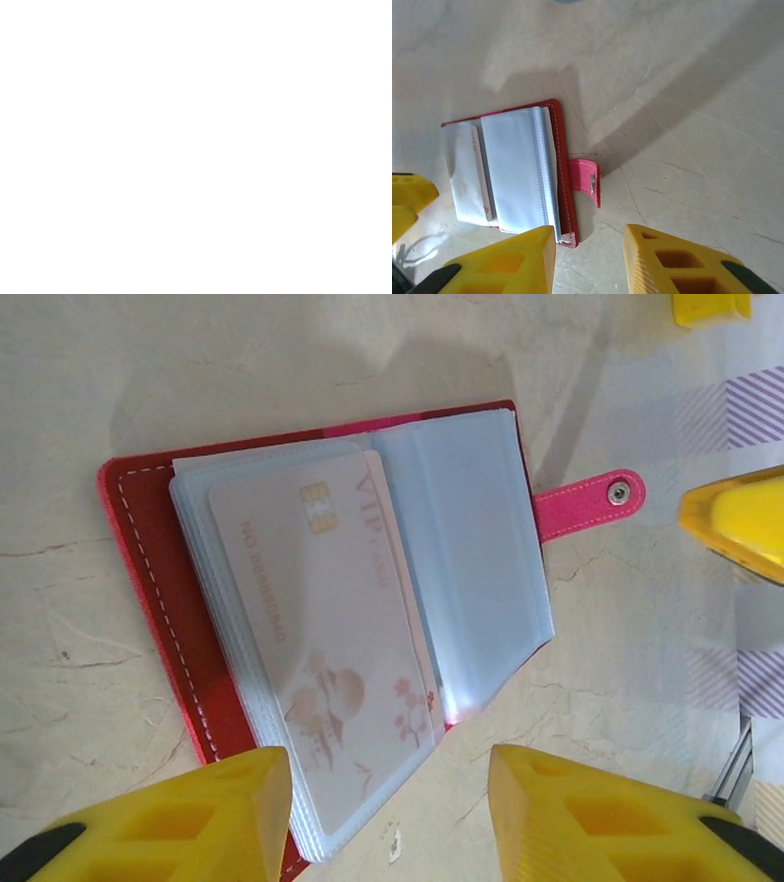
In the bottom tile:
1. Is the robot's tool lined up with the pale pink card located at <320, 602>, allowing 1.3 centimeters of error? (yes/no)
no
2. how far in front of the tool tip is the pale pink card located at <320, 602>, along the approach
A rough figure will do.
3 centimeters
